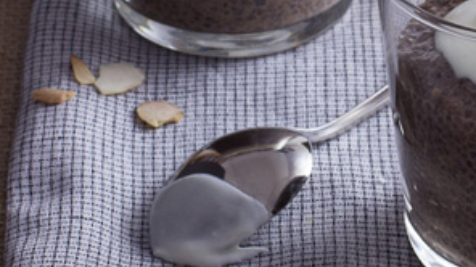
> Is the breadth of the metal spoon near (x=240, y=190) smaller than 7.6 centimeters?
yes
